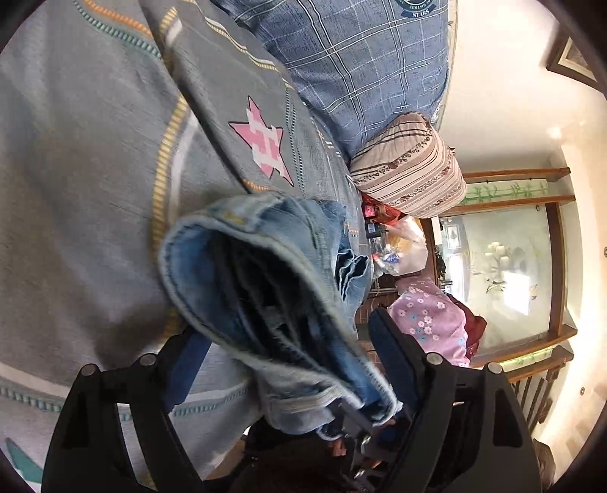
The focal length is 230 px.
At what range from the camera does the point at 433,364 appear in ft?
0.22

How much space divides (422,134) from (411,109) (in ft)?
0.35

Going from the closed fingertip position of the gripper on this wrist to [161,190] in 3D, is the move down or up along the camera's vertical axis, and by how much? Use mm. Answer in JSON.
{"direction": "up", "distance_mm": 66}

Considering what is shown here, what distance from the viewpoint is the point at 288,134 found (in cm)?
27.0

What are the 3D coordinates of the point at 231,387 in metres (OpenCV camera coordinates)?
(-0.047, 0.101, 0.143)

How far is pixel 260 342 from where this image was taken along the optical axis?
4.68 inches

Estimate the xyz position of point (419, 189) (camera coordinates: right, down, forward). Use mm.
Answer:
(462, -220, 758)

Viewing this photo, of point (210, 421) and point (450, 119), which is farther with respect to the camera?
point (450, 119)

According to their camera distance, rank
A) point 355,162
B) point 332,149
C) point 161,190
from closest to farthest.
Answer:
1. point 161,190
2. point 332,149
3. point 355,162

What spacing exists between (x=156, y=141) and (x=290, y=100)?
254 mm

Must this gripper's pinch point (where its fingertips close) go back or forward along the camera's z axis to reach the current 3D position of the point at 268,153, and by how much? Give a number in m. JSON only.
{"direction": "forward", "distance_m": 0.088}

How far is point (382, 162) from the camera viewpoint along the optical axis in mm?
602

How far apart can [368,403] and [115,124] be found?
219mm

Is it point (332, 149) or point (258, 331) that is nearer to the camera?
point (258, 331)

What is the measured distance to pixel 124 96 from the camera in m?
0.08

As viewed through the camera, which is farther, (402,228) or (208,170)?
(402,228)

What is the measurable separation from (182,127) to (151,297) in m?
0.10

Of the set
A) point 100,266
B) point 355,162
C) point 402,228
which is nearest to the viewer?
point 100,266

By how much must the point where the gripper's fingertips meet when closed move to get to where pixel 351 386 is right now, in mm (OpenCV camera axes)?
(33, 46, -14)

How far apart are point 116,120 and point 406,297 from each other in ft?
2.50

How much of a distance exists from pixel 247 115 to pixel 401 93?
507 millimetres

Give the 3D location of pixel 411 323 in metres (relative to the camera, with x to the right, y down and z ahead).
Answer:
(0.353, 0.227, 0.616)

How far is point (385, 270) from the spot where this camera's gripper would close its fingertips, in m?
0.88

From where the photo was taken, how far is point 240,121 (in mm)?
179

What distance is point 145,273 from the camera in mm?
98

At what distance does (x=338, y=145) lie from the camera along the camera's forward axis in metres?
0.59

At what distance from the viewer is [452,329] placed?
0.57 metres
